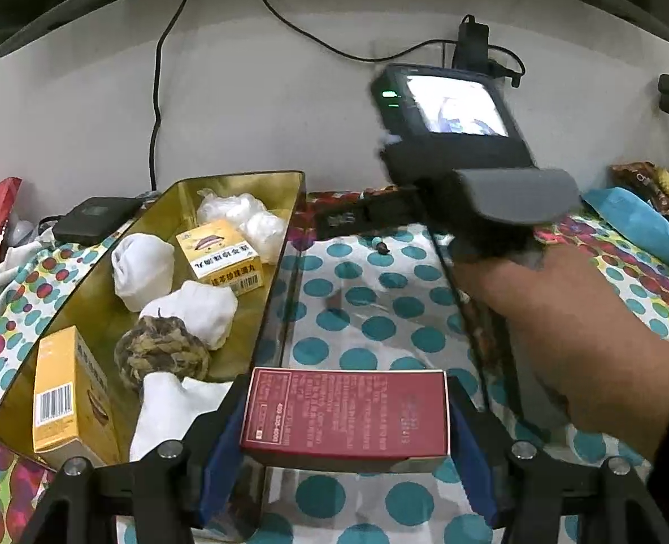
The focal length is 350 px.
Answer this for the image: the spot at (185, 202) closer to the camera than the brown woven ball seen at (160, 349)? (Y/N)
N
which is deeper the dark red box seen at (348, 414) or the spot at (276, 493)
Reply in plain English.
As for the dark red box seen at (348, 414) and the spot at (276, 493), the farther away is the spot at (276, 493).
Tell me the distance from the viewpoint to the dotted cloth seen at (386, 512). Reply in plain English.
From the lens, the dotted cloth seen at (386, 512) is about 138 millimeters away.
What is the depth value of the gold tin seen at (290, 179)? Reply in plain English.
The gold tin seen at (290, 179) has a depth from the camera of 371 millimeters.
